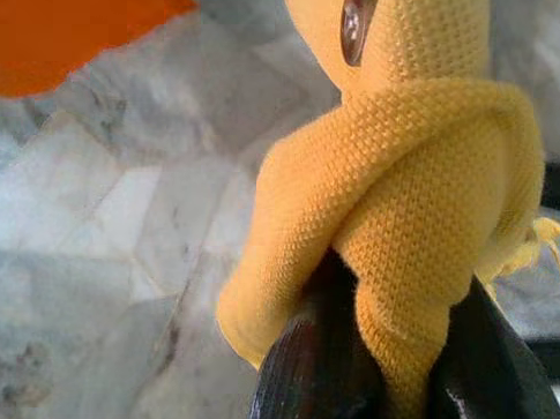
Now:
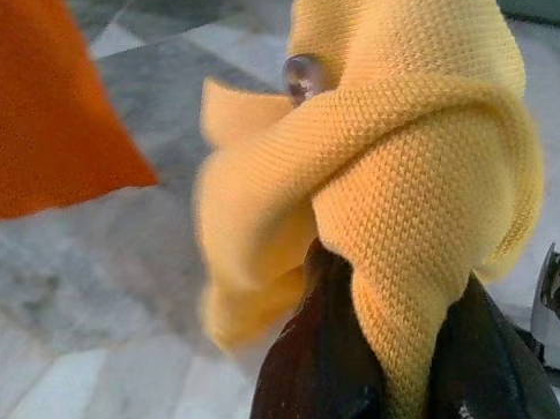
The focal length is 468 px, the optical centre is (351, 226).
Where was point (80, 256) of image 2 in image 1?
[142, 84]
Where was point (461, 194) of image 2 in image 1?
moved
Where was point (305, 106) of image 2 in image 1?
moved
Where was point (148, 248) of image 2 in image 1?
[198, 78]
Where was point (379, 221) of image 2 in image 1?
moved
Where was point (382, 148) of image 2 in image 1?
moved
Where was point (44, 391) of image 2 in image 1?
[116, 195]
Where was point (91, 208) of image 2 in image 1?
[152, 38]
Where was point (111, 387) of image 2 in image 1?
[164, 197]
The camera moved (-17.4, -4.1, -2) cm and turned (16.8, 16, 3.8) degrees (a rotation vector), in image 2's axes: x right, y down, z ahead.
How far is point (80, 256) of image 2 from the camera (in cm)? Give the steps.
Match in image 1: (142, 84)
Lens distortion: small
Without the rotation = (142, 84) rotated by (-16.8, -16, -3.8) degrees = (-34, 234)
Parallax in x = -34 - 80 = -114 px
Pixels from centre = -34 - 351 = -385 px
Depth = (focal length * move right - pixels from centre * move ahead) / parallax = (468 * (-17.4) - (-385) * (-2)) / (-114) = (-8143.2 - 770) / (-114) = -8913.2 / (-114) = 78.2 cm
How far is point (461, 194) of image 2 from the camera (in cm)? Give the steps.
Match in image 1: it moved, so can't triangulate
Depth by eye ≈ 6.3 cm
